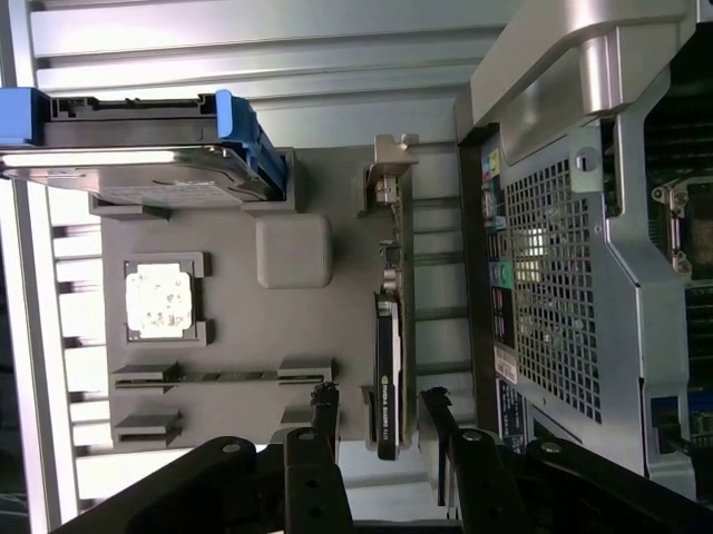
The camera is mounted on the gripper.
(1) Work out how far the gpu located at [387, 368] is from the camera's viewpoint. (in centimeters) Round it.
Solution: about 24 cm
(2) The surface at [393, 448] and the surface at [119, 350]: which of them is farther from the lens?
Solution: the surface at [119, 350]
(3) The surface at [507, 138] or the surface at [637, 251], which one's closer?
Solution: the surface at [637, 251]
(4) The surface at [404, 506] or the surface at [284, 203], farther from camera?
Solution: the surface at [404, 506]
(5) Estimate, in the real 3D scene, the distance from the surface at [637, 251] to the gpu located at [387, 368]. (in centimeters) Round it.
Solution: about 13 cm
